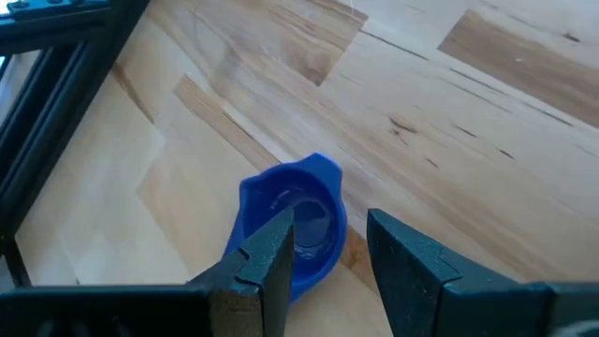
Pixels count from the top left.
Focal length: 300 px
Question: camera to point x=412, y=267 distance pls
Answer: Approximately 7.1 cm.

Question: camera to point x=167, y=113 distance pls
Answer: Approximately 21.5 cm.

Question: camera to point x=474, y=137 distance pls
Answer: Approximately 12.5 cm.

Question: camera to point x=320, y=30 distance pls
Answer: Approximately 16.8 cm.

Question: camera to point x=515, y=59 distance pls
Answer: Approximately 12.3 cm.

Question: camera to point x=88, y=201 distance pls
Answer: Approximately 24.3 cm.

